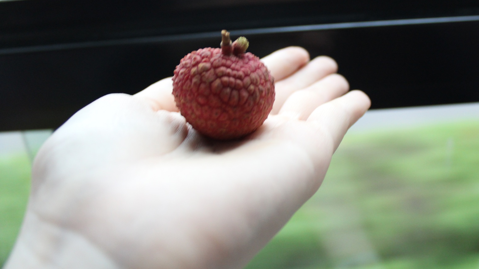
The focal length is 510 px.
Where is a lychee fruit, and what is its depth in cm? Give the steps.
Pixel: (224, 89)
Edges: (181, 63), (266, 116)
Size in the image = √((266 − 181)² + (116 − 63)²) = 100 px
True size ≈ 3.3 cm
Depth = focal length × true size / size in the image = 510 × 3.3 / 100 = 16.8 cm
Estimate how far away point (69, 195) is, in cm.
14.6
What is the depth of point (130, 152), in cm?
15.5
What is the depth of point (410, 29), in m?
0.245
